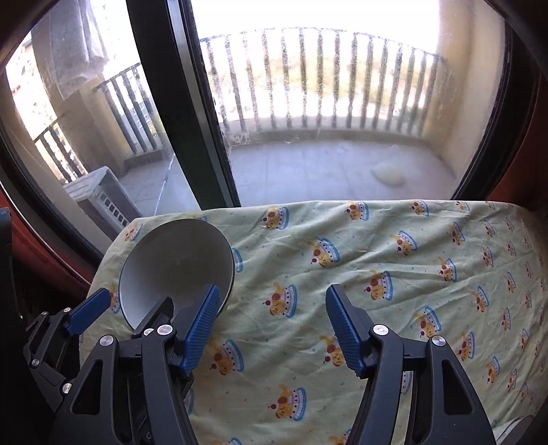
Looking through the camera, the spot at (282, 55) is about 28 cm away.
From where the picture was taken, the spot at (179, 224) is about 21 cm away.
The depth of the spot at (263, 112) is 38 cm.
The range from the camera to the spot at (348, 208) is 28 cm.
The range from the camera to the spot at (274, 76) is 31 cm.
